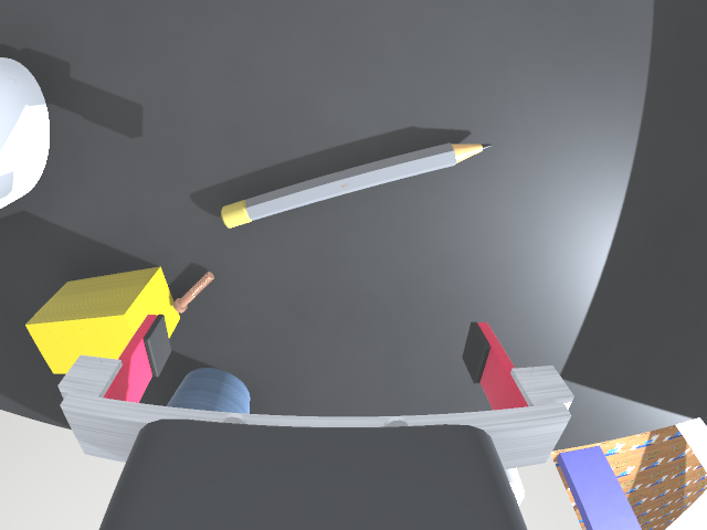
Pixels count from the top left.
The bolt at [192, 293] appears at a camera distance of 199 mm.
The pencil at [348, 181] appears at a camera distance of 172 mm.
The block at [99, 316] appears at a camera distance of 158 mm.
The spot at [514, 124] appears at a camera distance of 172 mm.
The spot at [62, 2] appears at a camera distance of 128 mm.
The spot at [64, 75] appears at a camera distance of 146 mm.
